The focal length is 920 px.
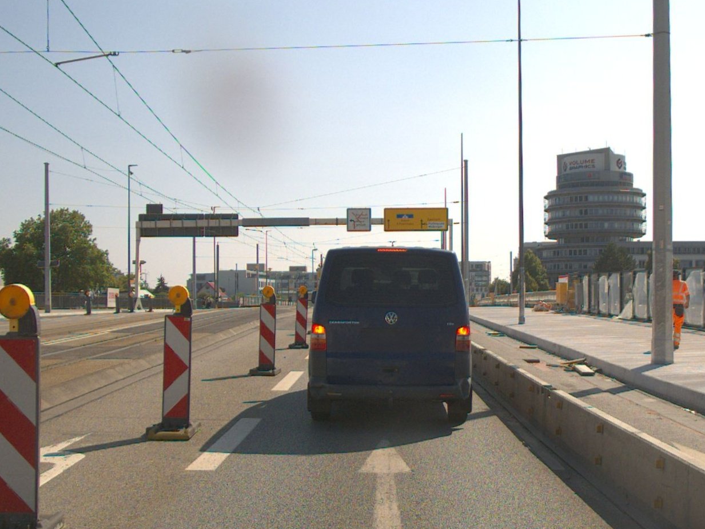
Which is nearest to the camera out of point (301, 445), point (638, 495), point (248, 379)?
point (638, 495)

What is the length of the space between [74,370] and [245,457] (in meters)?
7.39

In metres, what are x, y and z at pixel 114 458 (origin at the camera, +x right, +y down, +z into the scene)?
(-2.17, 1.69, 8.53)

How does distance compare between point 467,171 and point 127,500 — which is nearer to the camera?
point 127,500

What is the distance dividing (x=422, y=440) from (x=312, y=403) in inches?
116

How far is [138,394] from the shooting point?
515 inches

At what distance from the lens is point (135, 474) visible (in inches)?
301

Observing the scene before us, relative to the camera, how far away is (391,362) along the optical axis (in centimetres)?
986

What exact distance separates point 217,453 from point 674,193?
1152cm

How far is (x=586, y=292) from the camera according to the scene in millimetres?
46795

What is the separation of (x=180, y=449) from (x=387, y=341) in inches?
97.4

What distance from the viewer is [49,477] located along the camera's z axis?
5.60m

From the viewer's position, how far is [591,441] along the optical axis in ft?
25.6

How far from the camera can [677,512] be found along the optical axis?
5565 millimetres

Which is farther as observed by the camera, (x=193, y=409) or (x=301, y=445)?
(x=193, y=409)

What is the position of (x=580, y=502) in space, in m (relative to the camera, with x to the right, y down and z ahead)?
(1.68, 1.67, 6.68)

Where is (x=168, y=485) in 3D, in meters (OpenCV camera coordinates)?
(-1.43, 1.64, 7.23)

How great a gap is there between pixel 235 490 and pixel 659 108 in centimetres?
1274

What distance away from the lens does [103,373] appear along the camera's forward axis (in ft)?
47.8

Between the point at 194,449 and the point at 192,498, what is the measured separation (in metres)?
2.18

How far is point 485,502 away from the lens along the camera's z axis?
21.8 ft

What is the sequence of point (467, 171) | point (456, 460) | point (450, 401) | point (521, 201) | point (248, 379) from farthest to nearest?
point (467, 171) > point (521, 201) > point (248, 379) > point (450, 401) > point (456, 460)

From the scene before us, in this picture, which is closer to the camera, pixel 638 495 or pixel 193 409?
pixel 638 495
